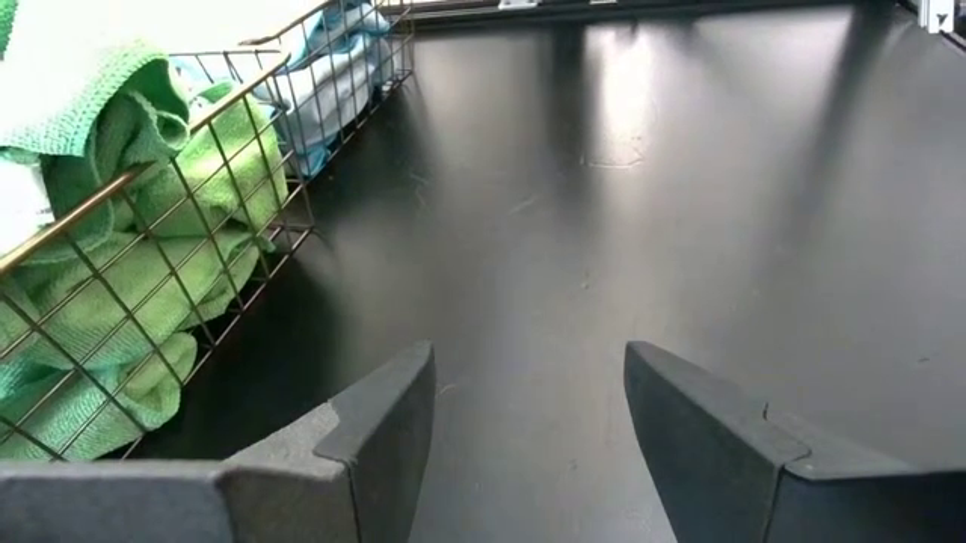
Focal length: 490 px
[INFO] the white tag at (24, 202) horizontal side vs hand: Left.
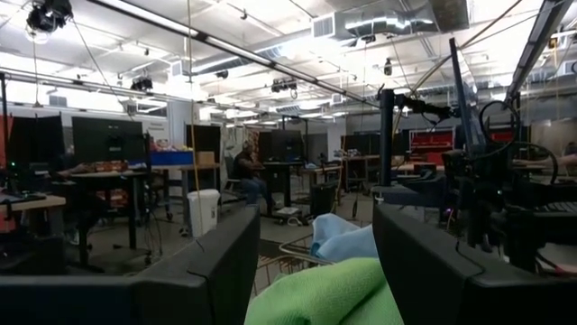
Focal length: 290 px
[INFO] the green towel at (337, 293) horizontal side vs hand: Right.
